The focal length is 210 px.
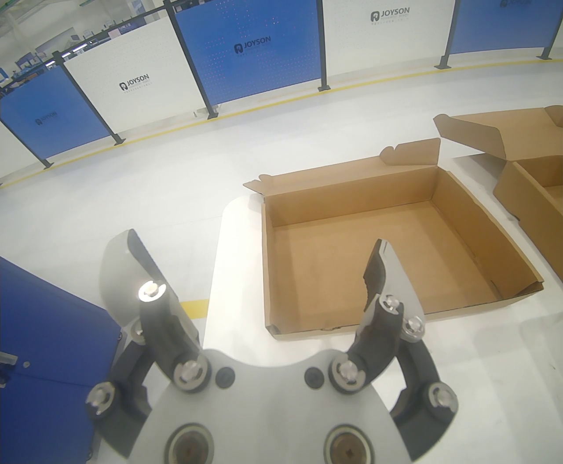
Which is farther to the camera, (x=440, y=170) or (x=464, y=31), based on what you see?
(x=464, y=31)

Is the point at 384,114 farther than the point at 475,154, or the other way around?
the point at 384,114

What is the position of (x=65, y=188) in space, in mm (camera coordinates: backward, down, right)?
(-2495, -541, -2605)

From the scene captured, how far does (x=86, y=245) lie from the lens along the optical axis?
5.469 feet

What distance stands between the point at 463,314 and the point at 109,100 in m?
3.863

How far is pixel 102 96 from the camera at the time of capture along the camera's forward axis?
2589 mm

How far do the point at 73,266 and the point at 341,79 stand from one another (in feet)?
11.640

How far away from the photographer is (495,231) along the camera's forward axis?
10.08 inches

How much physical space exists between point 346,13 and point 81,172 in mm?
3780

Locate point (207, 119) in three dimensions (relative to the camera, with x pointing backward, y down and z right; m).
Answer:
(-2.918, -1.583, -0.909)

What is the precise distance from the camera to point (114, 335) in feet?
3.441

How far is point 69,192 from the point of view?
7.884 feet

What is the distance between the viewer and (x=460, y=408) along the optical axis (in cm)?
20.3

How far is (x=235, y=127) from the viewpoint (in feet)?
8.322

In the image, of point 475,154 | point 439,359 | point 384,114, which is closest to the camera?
point 439,359

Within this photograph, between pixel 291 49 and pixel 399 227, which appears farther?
pixel 291 49

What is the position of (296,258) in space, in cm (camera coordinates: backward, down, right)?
(-36.3, 4.6, 4.2)

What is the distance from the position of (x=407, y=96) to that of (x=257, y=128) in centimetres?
167.0

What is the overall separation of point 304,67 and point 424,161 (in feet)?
9.390

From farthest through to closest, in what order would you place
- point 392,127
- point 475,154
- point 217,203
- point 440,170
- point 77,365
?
point 392,127 → point 217,203 → point 77,365 → point 475,154 → point 440,170

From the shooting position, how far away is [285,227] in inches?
16.20

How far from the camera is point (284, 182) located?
0.494 m

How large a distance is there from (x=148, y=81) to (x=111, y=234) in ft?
6.829
